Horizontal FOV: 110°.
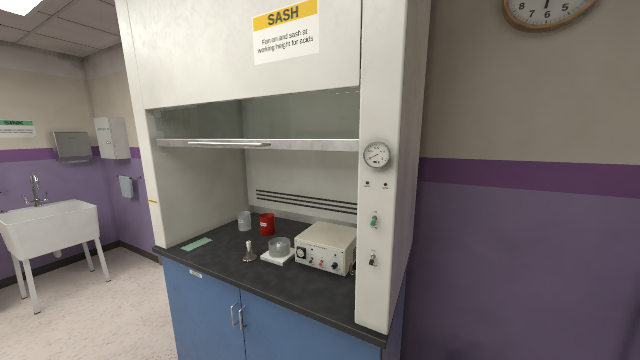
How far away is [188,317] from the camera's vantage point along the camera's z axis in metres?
1.281

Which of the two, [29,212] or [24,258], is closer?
[24,258]

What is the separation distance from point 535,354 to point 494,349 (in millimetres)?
167

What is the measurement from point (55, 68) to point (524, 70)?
4270 mm

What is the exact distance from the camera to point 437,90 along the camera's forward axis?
1.111 meters

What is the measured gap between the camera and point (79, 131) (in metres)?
2.775

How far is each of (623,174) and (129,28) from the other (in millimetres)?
2159

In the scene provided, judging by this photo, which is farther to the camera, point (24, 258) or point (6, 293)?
point (6, 293)

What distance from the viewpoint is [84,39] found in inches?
88.28

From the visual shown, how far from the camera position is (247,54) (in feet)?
2.452

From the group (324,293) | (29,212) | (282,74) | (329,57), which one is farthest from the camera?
(29,212)

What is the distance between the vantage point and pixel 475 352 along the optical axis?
4.104 feet

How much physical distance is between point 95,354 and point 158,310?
44.8 centimetres

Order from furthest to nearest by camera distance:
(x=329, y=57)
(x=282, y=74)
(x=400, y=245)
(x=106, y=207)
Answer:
(x=106, y=207)
(x=400, y=245)
(x=282, y=74)
(x=329, y=57)

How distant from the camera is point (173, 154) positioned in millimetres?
1229

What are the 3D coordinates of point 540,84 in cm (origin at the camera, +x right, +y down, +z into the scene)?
(91.8, -39.8, 93.8)

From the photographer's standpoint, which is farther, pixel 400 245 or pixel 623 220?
pixel 623 220

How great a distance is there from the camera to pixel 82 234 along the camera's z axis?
2224 mm

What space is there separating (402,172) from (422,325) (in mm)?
1198

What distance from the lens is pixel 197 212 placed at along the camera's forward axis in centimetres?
138.3

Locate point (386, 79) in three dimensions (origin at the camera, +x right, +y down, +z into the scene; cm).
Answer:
(16.6, -25.2, 56.4)

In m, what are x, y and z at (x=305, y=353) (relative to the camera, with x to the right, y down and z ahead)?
(-0.057, 0.686, 0.891)

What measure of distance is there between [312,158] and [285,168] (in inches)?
8.88
